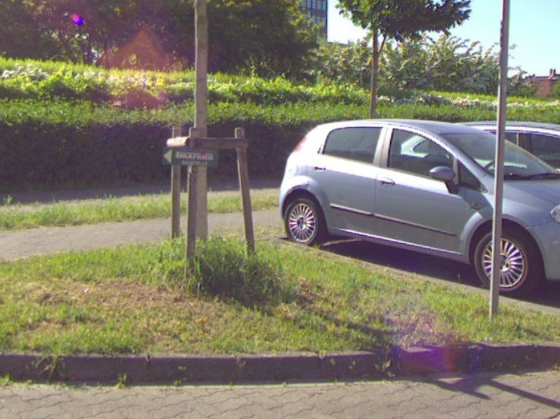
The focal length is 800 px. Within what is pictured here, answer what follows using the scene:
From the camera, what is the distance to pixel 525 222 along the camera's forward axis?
24.5ft

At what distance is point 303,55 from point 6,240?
120 ft

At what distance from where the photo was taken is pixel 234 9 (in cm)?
3458

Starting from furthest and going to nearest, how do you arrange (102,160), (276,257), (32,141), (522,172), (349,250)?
(102,160) → (32,141) → (349,250) → (522,172) → (276,257)

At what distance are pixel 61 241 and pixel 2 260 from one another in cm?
125

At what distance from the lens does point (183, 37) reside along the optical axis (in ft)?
102

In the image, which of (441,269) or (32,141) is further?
(32,141)

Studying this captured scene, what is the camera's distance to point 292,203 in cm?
929

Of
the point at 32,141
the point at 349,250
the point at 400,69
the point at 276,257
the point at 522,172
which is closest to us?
the point at 276,257

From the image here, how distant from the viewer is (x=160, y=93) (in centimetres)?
2040

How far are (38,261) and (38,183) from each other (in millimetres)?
6884

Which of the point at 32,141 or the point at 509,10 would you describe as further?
the point at 32,141

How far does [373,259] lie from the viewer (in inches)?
323

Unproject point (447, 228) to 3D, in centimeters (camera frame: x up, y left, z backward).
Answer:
(-17, -161, -796)

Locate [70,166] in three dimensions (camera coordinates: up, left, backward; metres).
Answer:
(0.74, 3.80, -14.07)

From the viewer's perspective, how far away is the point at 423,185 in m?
7.95

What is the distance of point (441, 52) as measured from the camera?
48484 mm

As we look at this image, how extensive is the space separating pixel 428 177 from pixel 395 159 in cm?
59

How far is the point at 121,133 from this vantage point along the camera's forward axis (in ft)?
48.5

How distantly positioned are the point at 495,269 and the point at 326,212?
2.08 m

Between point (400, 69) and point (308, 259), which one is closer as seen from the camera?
point (308, 259)

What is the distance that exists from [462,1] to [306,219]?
598 cm

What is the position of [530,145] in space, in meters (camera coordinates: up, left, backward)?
(0.65, -2.60, -8.54)
